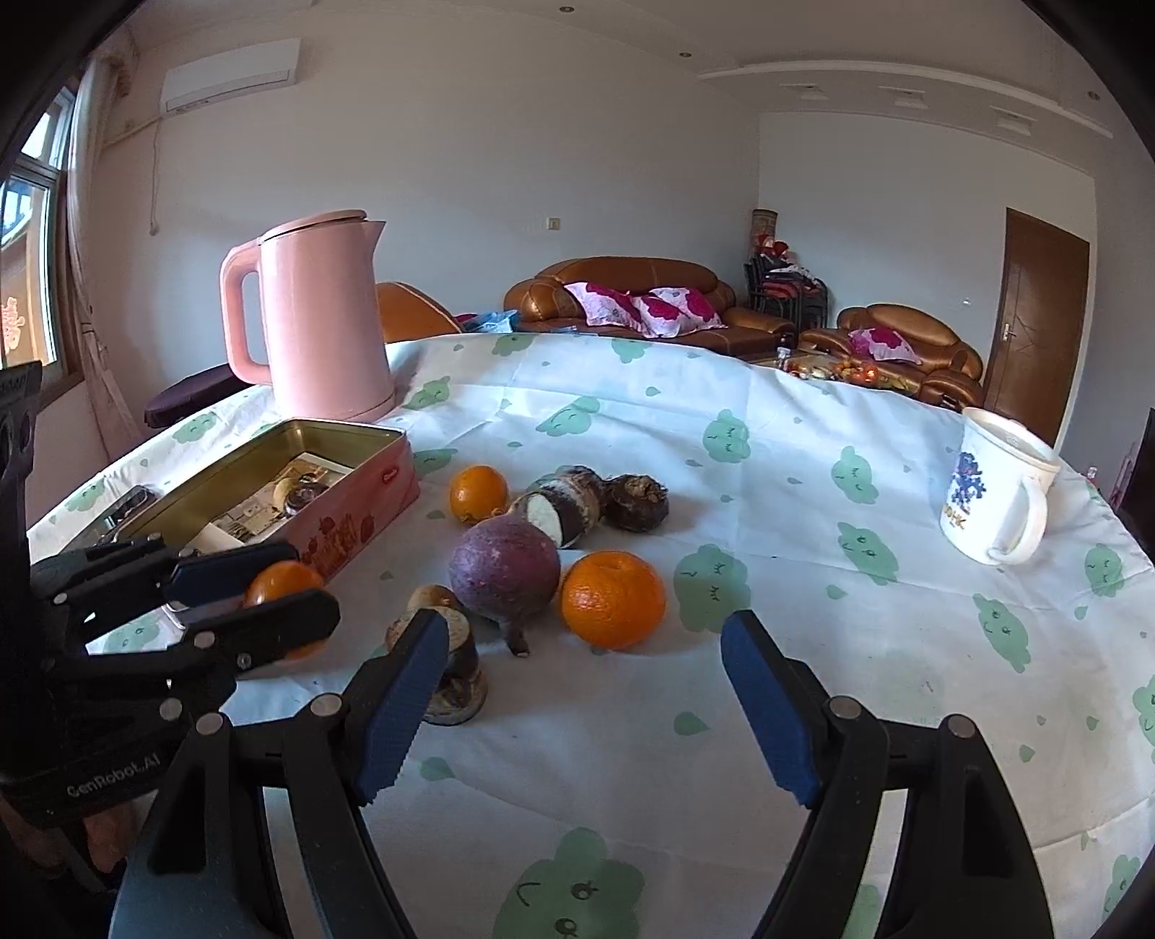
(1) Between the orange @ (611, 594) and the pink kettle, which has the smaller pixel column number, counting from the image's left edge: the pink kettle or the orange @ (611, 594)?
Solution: the pink kettle
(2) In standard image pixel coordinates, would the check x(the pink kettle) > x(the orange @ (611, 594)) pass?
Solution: no
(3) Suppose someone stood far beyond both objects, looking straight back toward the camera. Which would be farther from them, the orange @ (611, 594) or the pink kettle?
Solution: the orange
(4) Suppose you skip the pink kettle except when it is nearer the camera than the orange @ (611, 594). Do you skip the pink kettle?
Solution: yes
